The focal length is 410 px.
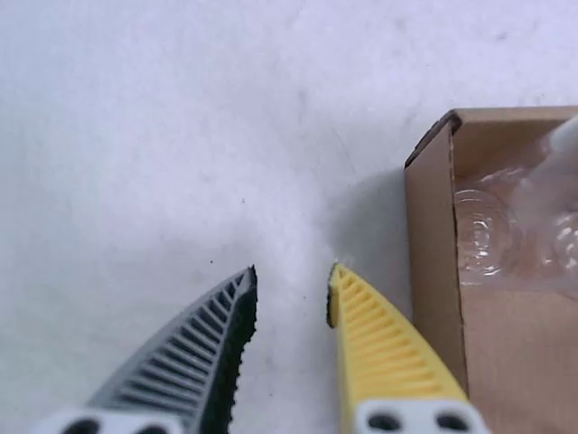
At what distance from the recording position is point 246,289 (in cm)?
12.1

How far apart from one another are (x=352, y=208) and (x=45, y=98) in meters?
0.12

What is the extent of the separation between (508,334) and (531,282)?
0.069 ft

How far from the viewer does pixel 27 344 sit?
145 millimetres

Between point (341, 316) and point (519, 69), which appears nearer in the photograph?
point (341, 316)

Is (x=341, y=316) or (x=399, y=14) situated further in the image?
(x=399, y=14)

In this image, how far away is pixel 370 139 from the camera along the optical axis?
161mm

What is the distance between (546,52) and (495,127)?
85 mm

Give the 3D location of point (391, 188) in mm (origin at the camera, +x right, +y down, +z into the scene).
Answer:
(43, -10, 158)

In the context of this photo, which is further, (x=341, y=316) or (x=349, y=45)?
(x=349, y=45)

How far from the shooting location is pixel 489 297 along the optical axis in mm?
150

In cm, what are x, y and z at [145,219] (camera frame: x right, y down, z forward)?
(-5.0, 0.2, 15.3)

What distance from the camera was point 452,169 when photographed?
0.11 m

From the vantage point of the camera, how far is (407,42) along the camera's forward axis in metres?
0.17

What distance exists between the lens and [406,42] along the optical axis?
0.551 feet

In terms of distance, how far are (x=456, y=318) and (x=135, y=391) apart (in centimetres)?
8.0

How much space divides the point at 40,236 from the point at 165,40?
8.9 centimetres

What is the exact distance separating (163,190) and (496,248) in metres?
0.13

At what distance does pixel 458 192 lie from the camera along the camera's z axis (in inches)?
6.02

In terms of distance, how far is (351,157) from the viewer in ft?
0.52

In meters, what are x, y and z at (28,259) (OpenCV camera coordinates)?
(-0.091, 0.017, 0.149)
